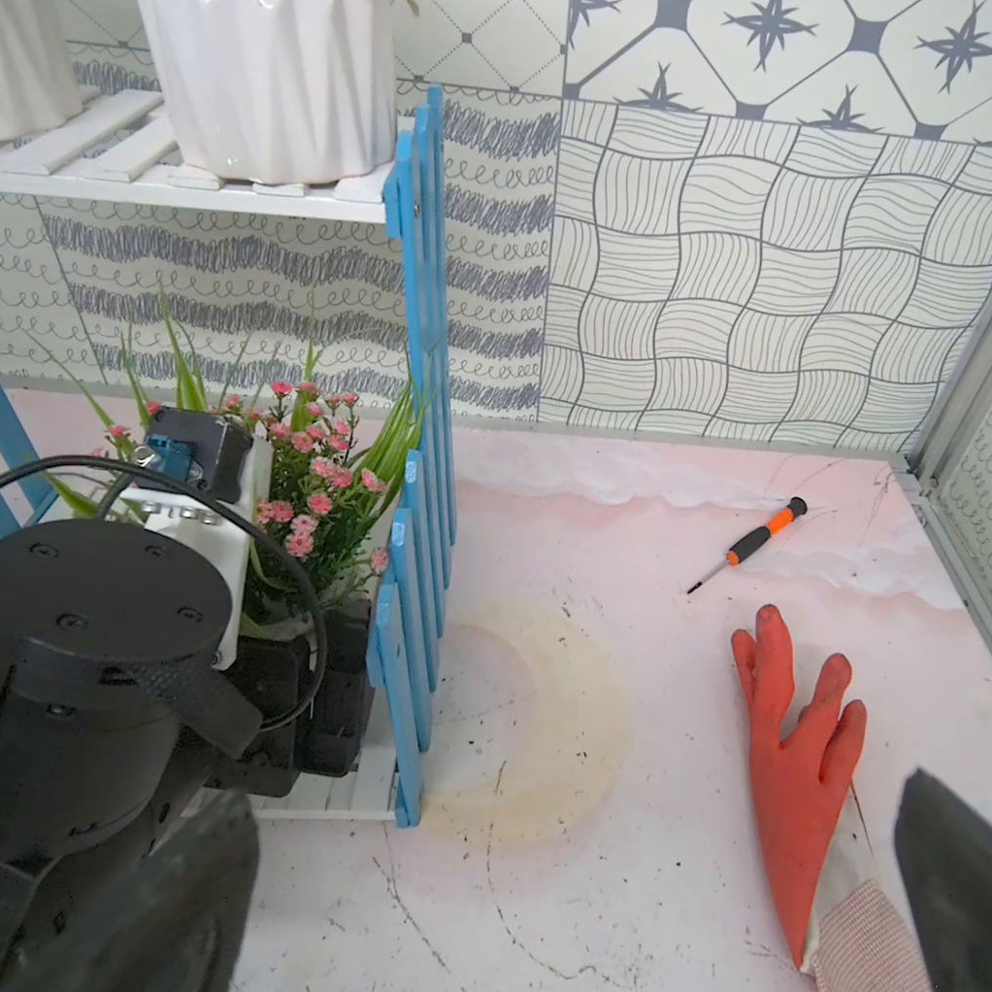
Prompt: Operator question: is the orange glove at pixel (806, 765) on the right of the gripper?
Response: yes

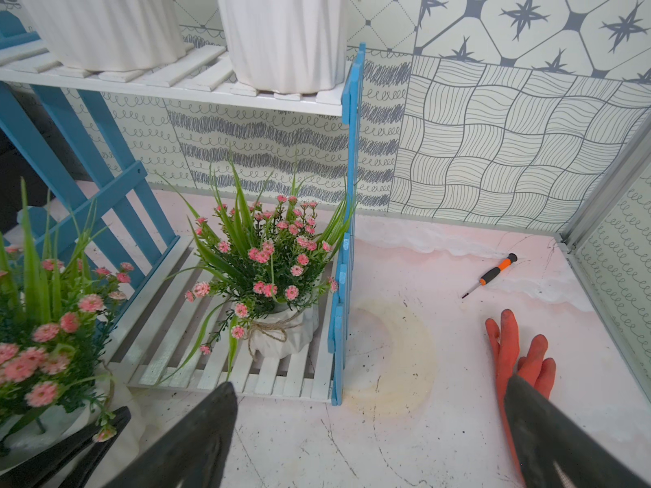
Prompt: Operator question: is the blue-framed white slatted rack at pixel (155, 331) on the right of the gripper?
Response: no

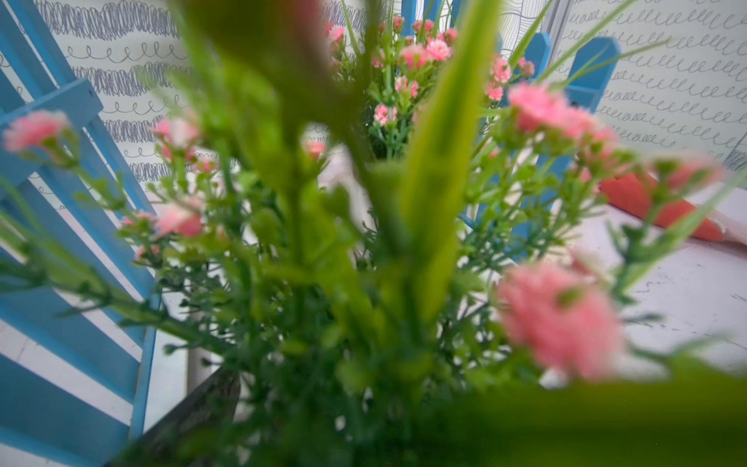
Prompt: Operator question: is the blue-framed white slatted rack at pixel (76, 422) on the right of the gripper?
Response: no

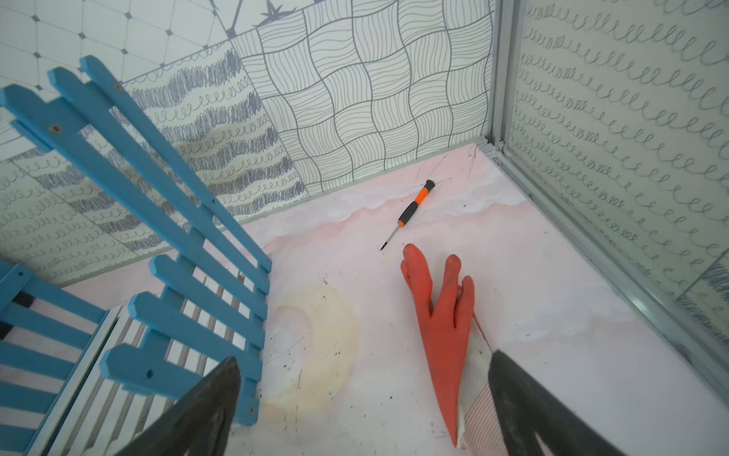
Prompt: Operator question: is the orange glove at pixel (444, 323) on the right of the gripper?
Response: yes

